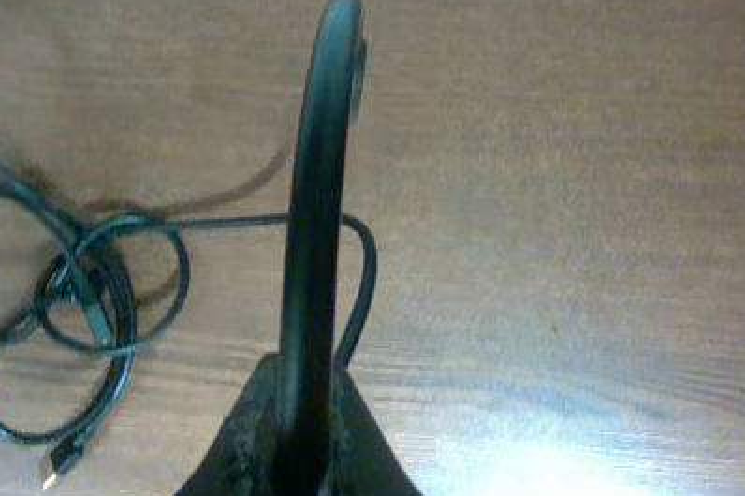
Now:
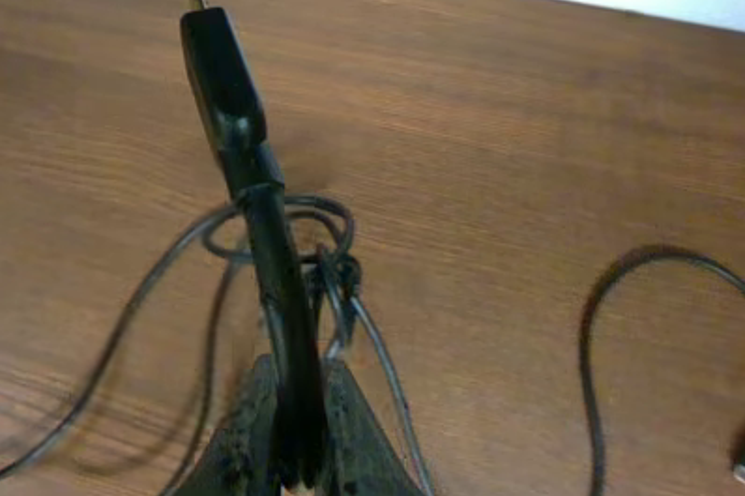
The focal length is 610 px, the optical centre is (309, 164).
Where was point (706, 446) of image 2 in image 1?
[673, 237]
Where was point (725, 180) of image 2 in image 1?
out of view
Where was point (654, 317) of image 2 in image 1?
[607, 106]
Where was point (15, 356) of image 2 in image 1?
out of view
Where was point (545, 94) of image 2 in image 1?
out of view
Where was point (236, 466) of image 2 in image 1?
on the gripper
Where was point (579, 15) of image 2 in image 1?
out of view
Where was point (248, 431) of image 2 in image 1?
on the gripper
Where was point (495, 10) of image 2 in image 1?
out of view
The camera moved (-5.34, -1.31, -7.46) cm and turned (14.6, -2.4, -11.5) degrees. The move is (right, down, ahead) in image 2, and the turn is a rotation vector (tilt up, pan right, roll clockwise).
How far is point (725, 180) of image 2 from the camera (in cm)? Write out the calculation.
Match in image 1: out of view, so can't triangulate
Depth by eye ≈ 44.8 cm
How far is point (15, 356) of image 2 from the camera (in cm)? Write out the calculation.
Match in image 1: out of view, so can't triangulate
Depth by eye ≈ 42.3 cm
